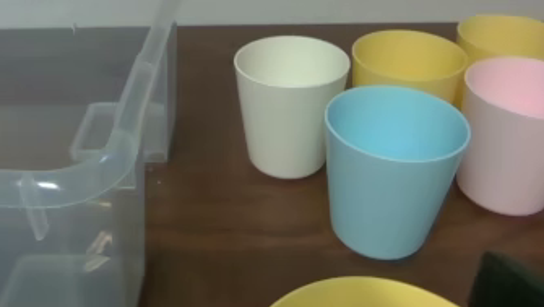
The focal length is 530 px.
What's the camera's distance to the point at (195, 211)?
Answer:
The depth is 353 millimetres.
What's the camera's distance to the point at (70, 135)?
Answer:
The depth is 406 millimetres.
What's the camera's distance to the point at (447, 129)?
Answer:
The depth is 309 millimetres.
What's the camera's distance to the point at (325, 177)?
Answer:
The depth is 386 millimetres.
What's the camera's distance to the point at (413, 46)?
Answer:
The depth is 391 millimetres.
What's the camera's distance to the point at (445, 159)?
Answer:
The depth is 271 millimetres.
